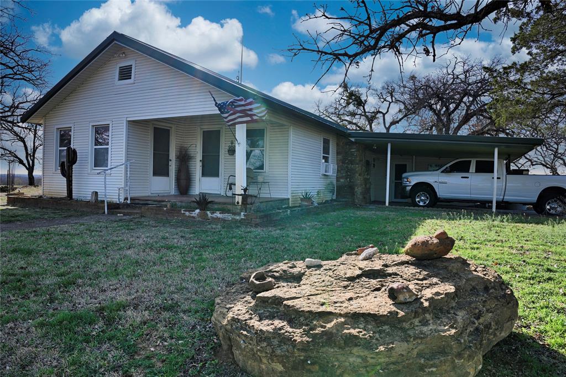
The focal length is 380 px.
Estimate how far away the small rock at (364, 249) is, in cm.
370.0
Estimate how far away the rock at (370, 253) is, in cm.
360.0
